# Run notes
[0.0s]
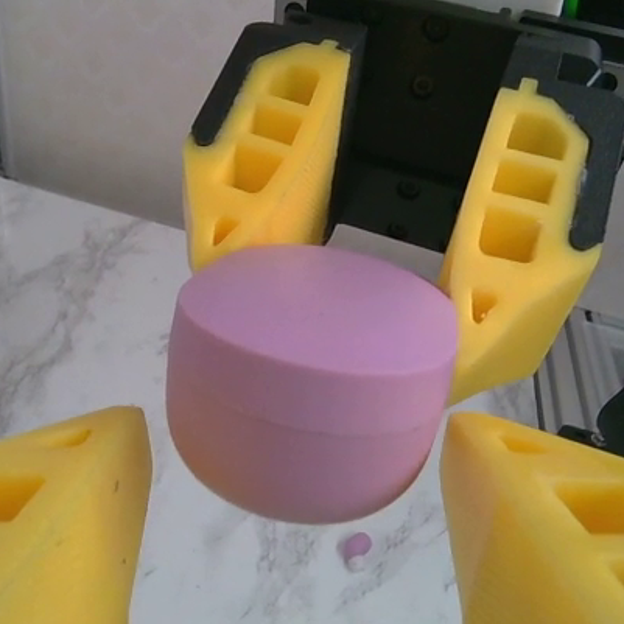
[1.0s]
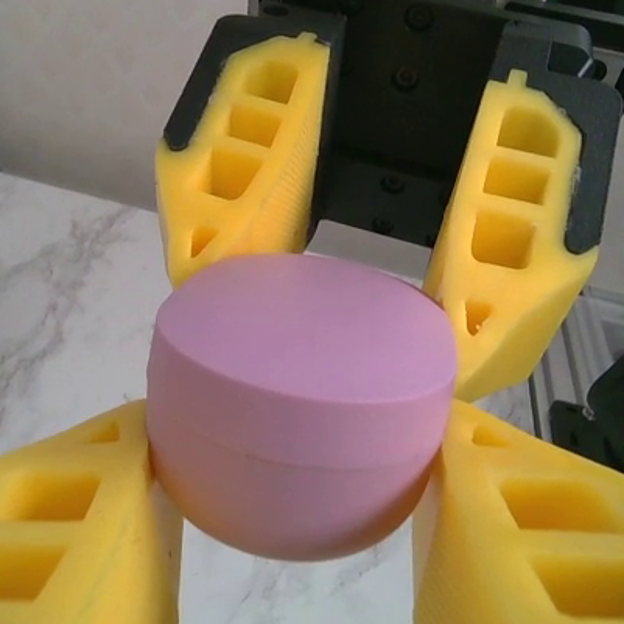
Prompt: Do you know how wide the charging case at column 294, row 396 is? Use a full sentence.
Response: The span of the charging case at column 294, row 396 from edge to edge is 35 millimeters.

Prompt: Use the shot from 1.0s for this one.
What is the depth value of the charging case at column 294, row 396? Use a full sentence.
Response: From the lens, the charging case at column 294, row 396 is about 62 millimeters away.

